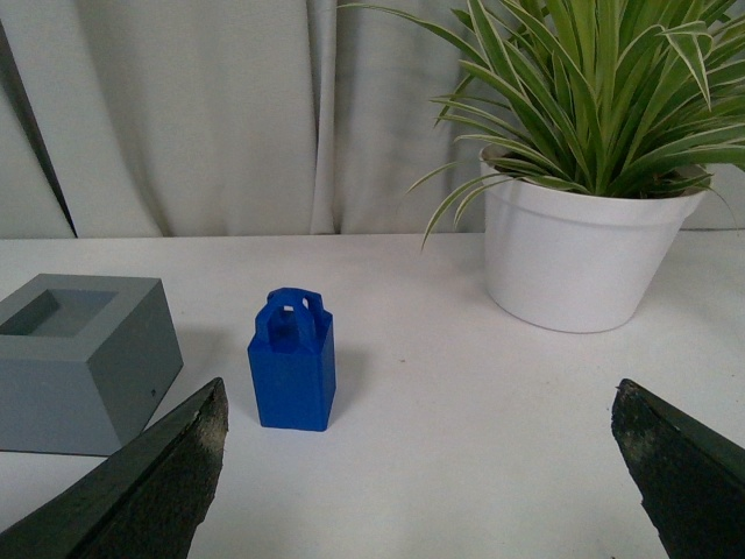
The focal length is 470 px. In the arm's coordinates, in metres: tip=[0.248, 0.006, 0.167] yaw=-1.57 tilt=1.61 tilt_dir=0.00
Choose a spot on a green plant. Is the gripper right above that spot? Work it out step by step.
Green plant: at (600, 117)
Spot straight below the gripper: below the image
Error right in the image ≈ 0.166 m
Error up in the image ≈ 0.295 m
Image right, in the arm's axes = (cos(yaw), sin(yaw)) = (cos(-1.57), sin(-1.57)) = (0.001, -1.000)
Image up, in the arm's axes = (-sin(yaw), cos(yaw)) = (1.000, 0.001)
Move = error right · image right + error up · image up = 0.166 · (0.001, -1.000) + 0.295 · (1.000, 0.001) = (0.295, -0.166) m
Target = tip + move = (0.248, 0.006) + (0.295, -0.166) = (0.543, -0.160) m
Distance to move = √(0.295² + (-0.166)²) = 0.338 m
Lined up (within 0.02 m)? 0.338 ≥ 0.02, so no
